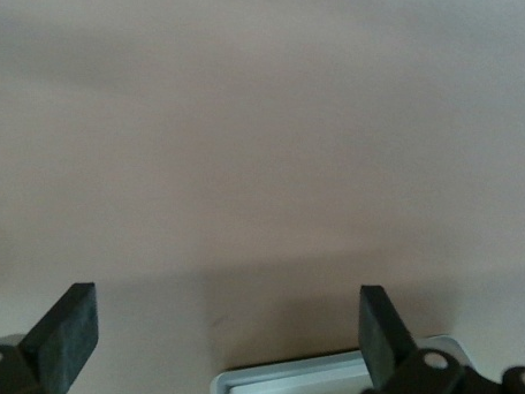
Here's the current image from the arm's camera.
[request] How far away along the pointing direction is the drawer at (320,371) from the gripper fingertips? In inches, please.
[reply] 12.2 in
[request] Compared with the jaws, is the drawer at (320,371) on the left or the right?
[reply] Right
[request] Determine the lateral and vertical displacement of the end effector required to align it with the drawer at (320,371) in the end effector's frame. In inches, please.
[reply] Right: 3.2 in / down: 8.7 in
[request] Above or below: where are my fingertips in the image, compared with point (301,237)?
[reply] Below
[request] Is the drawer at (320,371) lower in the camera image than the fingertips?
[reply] Yes
